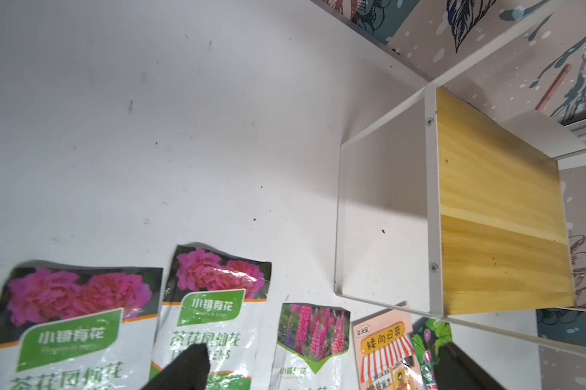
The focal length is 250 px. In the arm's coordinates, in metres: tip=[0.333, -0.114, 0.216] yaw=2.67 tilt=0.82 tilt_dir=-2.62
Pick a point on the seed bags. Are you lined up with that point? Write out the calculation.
Seed bags: at (211, 303)
Where the gripper would land if lowered straight down: (228, 296)
Gap right in the picture ≈ -0.017 m
Gap up in the picture ≈ -0.005 m
Picture right, in the arm's axes = (cos(yaw), sin(yaw)) = (cos(2.67), sin(2.67)) = (-0.891, 0.454)
Picture up, in the arm's axes = (-sin(yaw), cos(yaw)) = (-0.454, -0.891)
Move = gap right * picture right + gap up * picture up = -0.017 * (-0.891, 0.454) + (-0.005) * (-0.454, -0.891) = (0.017, -0.003) m
Target = tip + move = (0.333, -0.114) + (0.017, -0.003) = (0.350, -0.117) m
Distance to move = sqrt(0.017^2 + (-0.003)^2) = 0.017 m
Lined up (within 0.02 m)? 0.017 < 0.02, so yes
